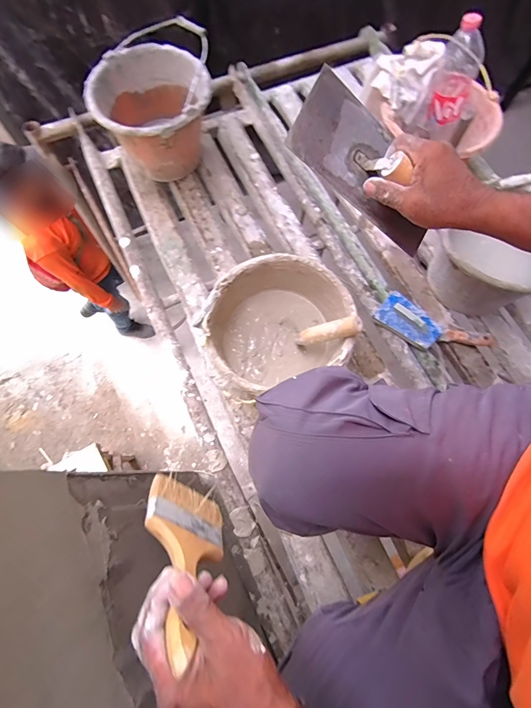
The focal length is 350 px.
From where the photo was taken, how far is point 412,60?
2.693ft

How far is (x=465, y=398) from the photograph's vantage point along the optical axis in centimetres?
37.9

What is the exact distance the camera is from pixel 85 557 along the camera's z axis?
66.9cm

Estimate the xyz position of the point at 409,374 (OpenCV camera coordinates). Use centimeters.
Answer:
(33.9, 4.8, 82.9)

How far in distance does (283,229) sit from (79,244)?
1.242 m

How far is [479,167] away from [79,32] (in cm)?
223.7

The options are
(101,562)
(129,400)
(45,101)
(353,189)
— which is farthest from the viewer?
(129,400)

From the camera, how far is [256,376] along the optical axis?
69.4 cm

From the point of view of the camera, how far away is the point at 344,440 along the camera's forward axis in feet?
1.063

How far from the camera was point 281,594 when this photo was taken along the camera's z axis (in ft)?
2.196

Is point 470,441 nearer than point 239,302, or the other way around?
point 470,441

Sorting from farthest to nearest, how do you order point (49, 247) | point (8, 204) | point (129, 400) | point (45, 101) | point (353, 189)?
point (129, 400), point (45, 101), point (49, 247), point (8, 204), point (353, 189)

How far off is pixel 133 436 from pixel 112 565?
190.2cm

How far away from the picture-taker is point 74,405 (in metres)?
2.610

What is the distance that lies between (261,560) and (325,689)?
251 millimetres

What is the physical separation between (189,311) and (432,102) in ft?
2.516

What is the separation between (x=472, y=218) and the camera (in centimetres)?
37.6

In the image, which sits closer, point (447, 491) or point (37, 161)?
point (447, 491)

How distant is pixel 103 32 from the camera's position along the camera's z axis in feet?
6.429

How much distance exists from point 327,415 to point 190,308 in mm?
598

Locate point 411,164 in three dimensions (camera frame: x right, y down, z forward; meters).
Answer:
(0.165, -0.214, 0.397)

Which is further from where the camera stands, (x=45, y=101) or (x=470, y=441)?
(x=45, y=101)

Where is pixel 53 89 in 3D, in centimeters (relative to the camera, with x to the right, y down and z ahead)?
(-120.3, -150.4, 200.3)
